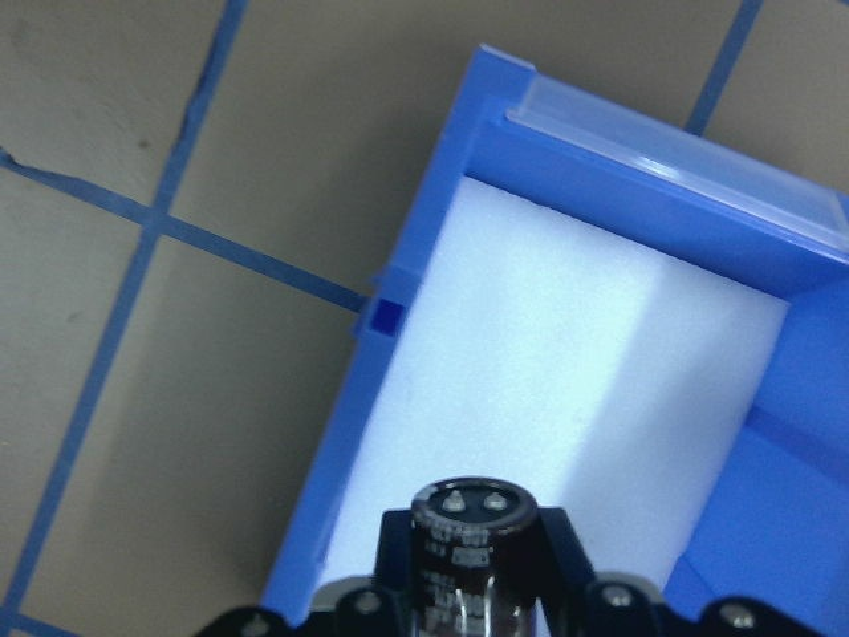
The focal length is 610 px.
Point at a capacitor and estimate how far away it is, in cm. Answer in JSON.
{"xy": [472, 523], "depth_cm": 13.4}
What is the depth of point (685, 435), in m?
0.342
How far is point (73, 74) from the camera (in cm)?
31.8
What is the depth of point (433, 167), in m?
0.248
